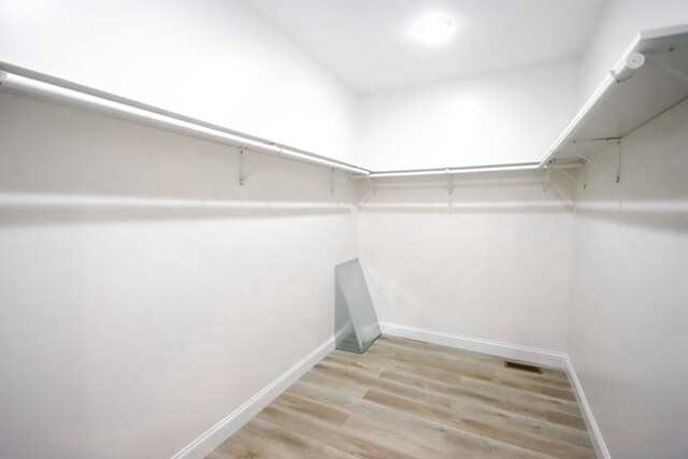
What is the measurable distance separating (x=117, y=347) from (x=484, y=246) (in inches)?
112

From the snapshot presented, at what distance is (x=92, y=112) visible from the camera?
3.91 ft

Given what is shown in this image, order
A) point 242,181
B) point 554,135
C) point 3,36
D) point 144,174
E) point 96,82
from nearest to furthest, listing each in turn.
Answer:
point 3,36
point 96,82
point 144,174
point 242,181
point 554,135

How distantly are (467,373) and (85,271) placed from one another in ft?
8.88

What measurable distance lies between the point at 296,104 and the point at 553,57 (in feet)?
7.10

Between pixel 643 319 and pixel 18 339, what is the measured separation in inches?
93.9

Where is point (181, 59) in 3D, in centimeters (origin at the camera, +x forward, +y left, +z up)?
(150, 81, 84)

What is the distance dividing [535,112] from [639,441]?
7.95 feet

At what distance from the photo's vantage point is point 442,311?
3105 mm

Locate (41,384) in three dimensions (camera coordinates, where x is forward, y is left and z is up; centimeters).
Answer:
(109, 110, -56)

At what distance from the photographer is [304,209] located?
2525 millimetres

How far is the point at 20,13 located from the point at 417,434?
2.66 meters

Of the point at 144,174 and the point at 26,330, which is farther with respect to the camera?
the point at 144,174

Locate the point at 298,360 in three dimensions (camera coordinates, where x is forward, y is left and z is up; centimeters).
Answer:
(252, 38, -109)

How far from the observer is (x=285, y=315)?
2340 mm

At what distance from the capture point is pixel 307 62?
2480 millimetres

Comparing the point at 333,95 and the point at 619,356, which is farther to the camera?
the point at 333,95

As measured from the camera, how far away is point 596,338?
186 cm

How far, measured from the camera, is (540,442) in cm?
181

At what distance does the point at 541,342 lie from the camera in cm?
275

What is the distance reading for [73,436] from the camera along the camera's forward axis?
3.85ft

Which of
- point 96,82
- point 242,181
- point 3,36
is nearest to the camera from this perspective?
point 3,36

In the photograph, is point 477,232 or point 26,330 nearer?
point 26,330
